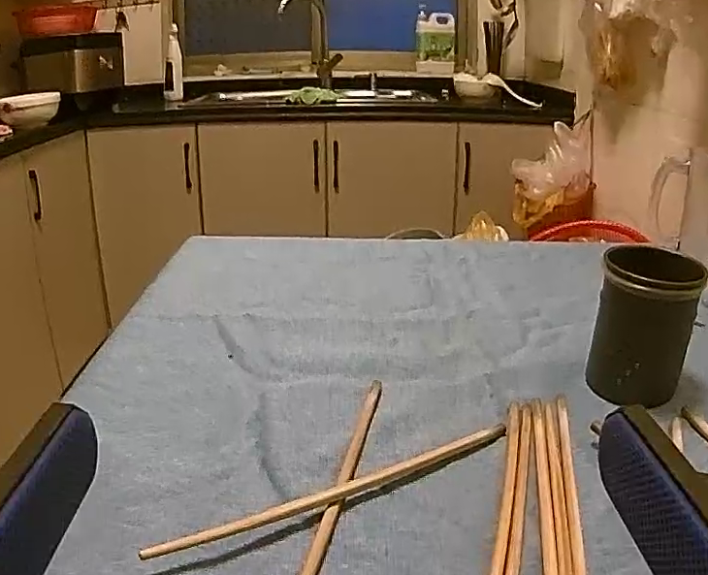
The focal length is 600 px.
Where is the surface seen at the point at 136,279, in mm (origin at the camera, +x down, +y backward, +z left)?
(-17, -1772, 676)

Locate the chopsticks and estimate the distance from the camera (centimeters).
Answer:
(549, 554), 26.9 centimeters

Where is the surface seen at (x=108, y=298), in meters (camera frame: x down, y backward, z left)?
(0.043, -1.796, 0.784)

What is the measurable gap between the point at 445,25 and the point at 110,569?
209.5 cm

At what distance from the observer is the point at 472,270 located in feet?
2.098

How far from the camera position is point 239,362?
453 millimetres

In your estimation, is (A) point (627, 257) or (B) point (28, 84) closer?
(A) point (627, 257)

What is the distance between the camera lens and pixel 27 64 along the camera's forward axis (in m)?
1.483

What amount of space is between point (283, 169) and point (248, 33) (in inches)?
30.93

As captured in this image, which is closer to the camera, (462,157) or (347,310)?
(347,310)

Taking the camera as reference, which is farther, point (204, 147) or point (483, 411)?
point (204, 147)

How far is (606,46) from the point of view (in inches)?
45.59

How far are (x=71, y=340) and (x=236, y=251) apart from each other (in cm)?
113.1

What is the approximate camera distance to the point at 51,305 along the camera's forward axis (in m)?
1.448

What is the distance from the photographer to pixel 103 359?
444 millimetres

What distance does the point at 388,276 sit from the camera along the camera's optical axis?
0.622 meters

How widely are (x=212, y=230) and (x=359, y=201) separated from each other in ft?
1.430

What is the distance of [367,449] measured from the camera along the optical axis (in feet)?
1.179
